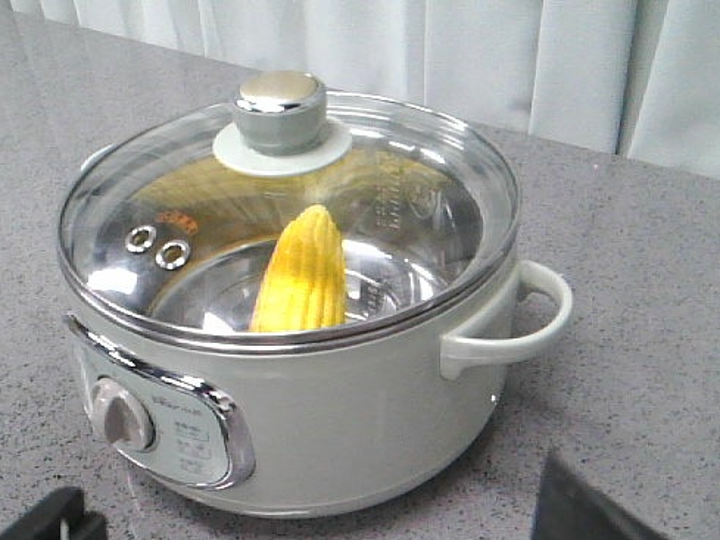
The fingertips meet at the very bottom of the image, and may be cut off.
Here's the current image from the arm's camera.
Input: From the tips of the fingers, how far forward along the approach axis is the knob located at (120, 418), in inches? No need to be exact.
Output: 8in.
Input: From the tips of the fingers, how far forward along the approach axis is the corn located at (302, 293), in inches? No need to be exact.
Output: 11in.
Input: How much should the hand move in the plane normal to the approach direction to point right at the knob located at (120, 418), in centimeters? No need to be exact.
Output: 9cm to the left, 8cm down.
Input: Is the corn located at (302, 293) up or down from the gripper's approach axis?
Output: Down.
